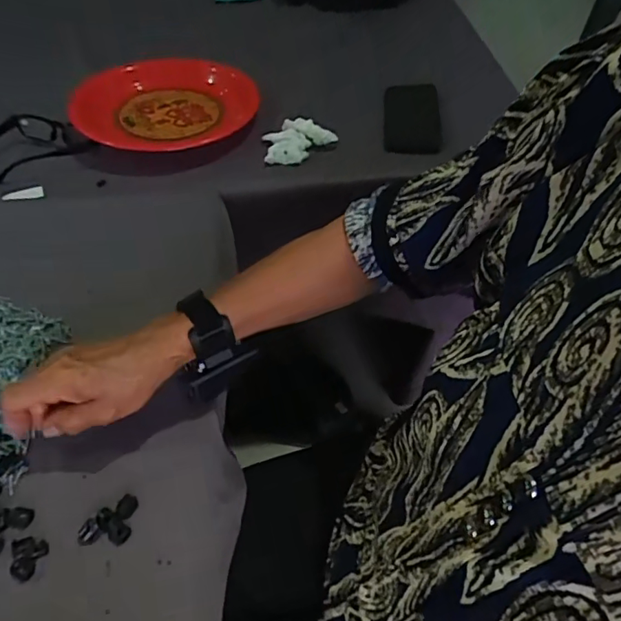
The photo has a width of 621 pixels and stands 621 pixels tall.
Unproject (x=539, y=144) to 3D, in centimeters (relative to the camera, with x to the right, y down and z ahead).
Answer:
(11.3, -8.2, 26.1)

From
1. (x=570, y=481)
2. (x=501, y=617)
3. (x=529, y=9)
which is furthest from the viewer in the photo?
(x=529, y=9)

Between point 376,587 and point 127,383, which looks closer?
point 376,587

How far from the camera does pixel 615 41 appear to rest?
0.248 m

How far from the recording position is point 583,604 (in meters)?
0.193

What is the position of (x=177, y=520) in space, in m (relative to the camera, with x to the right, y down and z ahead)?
(-0.103, 0.162, 0.411)

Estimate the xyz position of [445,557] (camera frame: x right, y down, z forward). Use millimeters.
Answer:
(69, 126, 271)

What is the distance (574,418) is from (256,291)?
27.2cm

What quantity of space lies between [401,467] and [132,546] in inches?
8.13

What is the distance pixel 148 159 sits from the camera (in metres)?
0.683

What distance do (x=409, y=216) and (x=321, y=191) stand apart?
1.054 ft

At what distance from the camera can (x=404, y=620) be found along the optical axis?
0.311m

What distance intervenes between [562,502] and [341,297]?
0.270 meters

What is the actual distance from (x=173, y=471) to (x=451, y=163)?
31.4 cm

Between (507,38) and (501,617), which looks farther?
(507,38)

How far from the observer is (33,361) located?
0.490 meters

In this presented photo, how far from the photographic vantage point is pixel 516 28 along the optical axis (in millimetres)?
1568

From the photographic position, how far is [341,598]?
0.403 m

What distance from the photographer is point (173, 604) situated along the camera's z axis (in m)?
0.369

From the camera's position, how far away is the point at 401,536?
33.2 cm

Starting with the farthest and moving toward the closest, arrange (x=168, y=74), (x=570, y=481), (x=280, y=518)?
1. (x=168, y=74)
2. (x=280, y=518)
3. (x=570, y=481)

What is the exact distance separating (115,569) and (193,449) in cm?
10.1

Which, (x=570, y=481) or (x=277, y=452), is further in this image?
(x=277, y=452)
